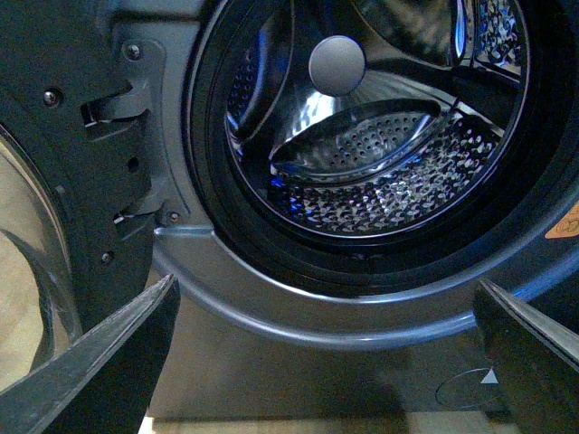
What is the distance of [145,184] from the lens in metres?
0.305

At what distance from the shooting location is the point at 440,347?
48.6 centimetres

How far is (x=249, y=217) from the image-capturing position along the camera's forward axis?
0.382m

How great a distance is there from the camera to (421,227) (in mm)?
491

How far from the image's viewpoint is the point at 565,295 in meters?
0.432

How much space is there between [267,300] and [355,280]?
0.363 ft

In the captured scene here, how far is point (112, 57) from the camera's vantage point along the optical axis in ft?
0.798

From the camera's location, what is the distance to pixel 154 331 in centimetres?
8.4

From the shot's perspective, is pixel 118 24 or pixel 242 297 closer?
pixel 118 24

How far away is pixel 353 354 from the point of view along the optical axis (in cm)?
48.9

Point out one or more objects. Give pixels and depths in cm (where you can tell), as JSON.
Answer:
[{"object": "door hinge", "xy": [123, 108], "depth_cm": 26.7}, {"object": "open door glass", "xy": [47, 294]}]

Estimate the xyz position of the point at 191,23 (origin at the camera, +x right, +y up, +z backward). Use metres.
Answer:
(-0.071, 0.145, -0.260)

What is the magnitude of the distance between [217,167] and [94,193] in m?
0.112

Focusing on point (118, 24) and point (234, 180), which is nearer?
point (118, 24)

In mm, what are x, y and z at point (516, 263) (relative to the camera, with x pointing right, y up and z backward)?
(262, -48, -413)

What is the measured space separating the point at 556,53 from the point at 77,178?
1.315 feet

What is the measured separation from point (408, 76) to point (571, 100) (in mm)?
456
